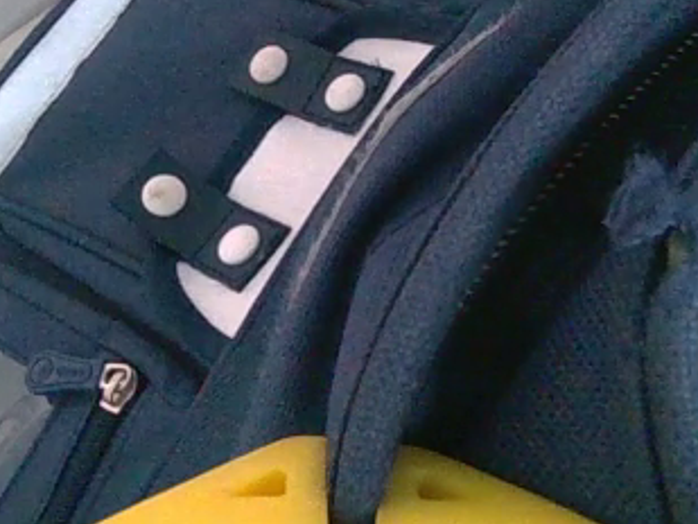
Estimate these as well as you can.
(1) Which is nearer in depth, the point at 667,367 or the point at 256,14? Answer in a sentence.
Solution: That's the point at 667,367.
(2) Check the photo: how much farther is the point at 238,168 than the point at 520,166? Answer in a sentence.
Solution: The point at 238,168 sits 8.8 inches further back.
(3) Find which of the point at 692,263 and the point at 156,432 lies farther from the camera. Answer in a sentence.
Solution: I think the point at 156,432.
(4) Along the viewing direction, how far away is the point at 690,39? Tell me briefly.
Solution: Close to 3.4 inches.
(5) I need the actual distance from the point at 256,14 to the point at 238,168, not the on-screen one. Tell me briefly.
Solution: 2.6 inches
